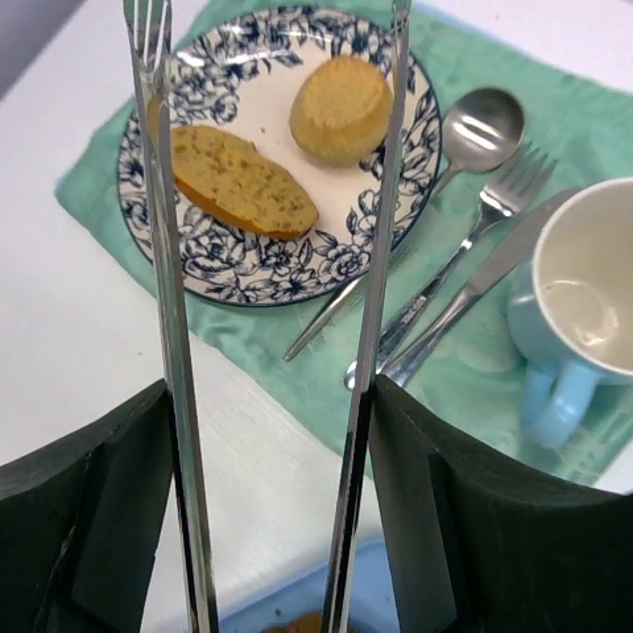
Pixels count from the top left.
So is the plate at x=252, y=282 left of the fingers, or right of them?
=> left
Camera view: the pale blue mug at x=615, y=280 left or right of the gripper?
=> right
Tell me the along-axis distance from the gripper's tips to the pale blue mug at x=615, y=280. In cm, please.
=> 10.9
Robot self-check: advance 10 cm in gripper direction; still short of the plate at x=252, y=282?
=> yep
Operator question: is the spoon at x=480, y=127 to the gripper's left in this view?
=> nope
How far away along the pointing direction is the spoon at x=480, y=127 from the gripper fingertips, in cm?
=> 21.4
